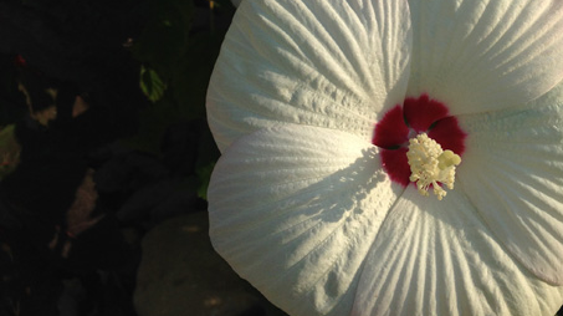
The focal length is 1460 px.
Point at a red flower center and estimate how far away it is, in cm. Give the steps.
Location: (413, 127)
Endpoints: (379, 152), (453, 115)
Size in pixels = √((453 - 379)² + (152 - 115)²) = 83 px
Physical size ≈ 4.1 cm
Distance = focal length · physical size / size in pixels = 1460 · 4.1 / 83 = 72.1 cm
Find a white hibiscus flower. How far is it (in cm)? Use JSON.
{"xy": [420, 149], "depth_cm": 68.1}
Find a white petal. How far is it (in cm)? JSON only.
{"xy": [556, 172], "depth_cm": 69.1}
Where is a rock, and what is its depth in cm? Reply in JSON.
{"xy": [188, 284], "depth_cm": 113.6}
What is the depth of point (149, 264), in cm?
116.3
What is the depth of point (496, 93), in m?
0.703
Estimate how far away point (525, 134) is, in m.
0.697
